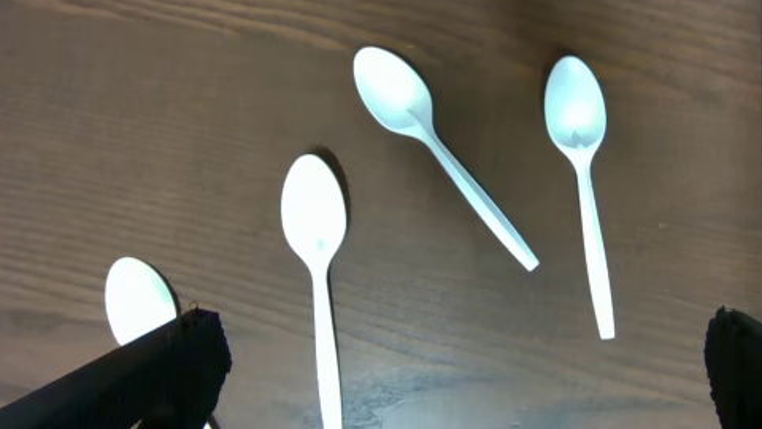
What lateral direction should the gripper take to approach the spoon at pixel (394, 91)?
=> left
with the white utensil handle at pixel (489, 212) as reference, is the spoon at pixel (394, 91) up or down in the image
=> up
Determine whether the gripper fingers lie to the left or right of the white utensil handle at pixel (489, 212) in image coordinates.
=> left
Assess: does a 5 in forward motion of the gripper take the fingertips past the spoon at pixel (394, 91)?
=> no
